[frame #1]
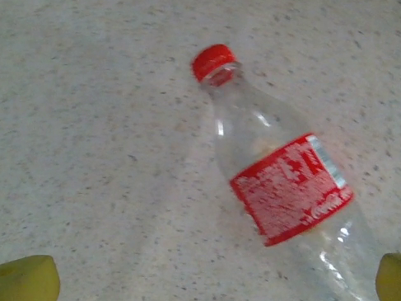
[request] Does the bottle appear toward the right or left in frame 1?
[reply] right
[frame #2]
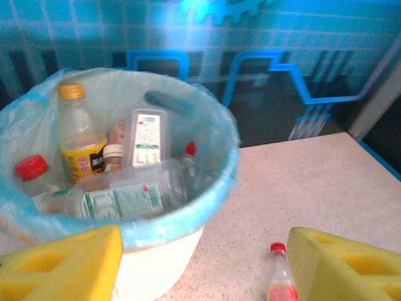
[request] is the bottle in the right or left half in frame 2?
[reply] left
